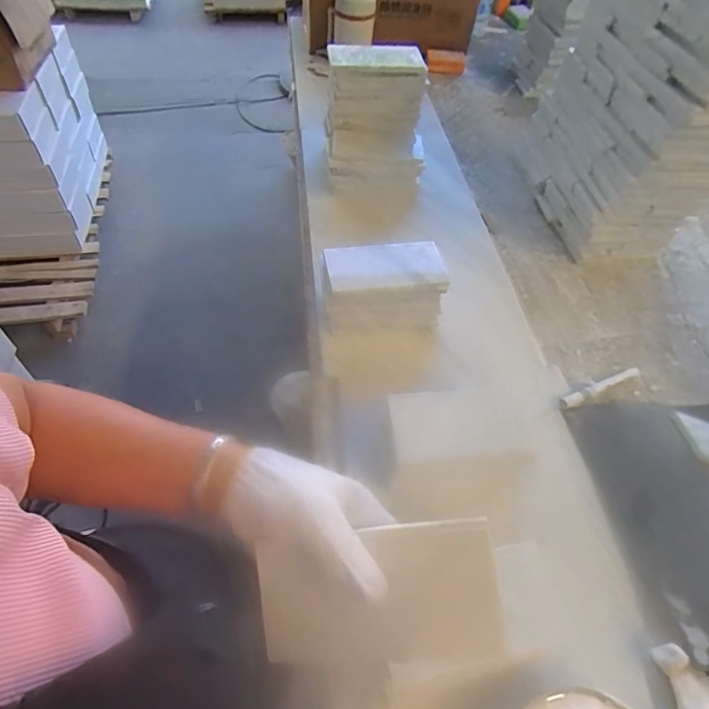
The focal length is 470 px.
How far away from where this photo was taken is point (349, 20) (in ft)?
3.29

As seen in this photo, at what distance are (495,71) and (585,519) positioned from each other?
3.559 ft

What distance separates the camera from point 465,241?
782 mm

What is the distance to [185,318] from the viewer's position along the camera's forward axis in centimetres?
177.1

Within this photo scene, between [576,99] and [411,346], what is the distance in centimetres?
51.5

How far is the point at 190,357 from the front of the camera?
5.752ft

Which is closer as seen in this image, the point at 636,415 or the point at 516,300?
the point at 636,415

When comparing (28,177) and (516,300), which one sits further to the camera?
(28,177)

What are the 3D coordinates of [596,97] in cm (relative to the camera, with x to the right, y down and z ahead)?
(37.8, -40.2, 73.8)

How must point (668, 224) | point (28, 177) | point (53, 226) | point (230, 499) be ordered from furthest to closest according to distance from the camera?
point (53, 226) > point (28, 177) > point (668, 224) > point (230, 499)

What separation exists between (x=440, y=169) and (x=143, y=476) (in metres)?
0.74

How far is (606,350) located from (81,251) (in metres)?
1.64

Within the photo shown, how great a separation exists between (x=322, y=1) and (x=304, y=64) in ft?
0.43

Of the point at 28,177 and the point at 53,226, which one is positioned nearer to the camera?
the point at 28,177

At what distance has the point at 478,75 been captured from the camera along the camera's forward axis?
3.745ft

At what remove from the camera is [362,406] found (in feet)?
1.86

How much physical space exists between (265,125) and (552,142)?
5.816ft

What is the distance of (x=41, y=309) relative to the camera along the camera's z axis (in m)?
1.45

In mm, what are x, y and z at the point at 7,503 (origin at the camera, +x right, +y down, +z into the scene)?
(-160, 69, 209)

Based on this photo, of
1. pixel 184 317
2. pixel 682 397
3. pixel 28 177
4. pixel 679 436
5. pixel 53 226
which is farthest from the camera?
pixel 184 317

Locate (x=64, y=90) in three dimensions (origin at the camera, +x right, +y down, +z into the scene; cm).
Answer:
(-96.1, -87.5, 148.9)

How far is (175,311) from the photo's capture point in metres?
1.73

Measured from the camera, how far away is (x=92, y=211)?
1666mm
